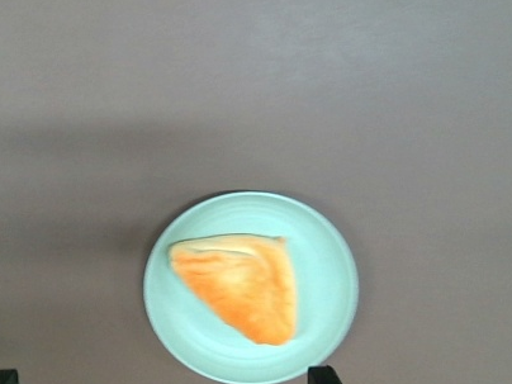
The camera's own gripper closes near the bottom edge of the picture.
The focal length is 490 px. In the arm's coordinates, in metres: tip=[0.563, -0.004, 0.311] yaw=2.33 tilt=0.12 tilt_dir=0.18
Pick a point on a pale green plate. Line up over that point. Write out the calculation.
Pale green plate: at (209, 346)
Spot straight below the gripper: (213, 177)
Offset right in the picture ≈ -0.005 m
Offset up in the picture ≈ -0.171 m
Picture right, in the arm's axes = (cos(yaw), sin(yaw)) = (cos(2.33), sin(2.33)) = (-0.688, 0.725)
Picture up, in the arm's axes = (-sin(yaw), cos(yaw)) = (-0.725, -0.688)
Move = offset right × picture right + offset up × picture up = -0.005 × (-0.688, 0.725) + (-0.171) × (-0.725, -0.688) = (0.127, 0.114) m
Target = tip + move = (0.563, -0.004) + (0.127, 0.114) = (0.690, 0.110) m
Length of the move = √(0.127² + 0.114²) = 0.171 m
Already lined up (within 0.02 m)? 0.171 ≥ 0.02, so no
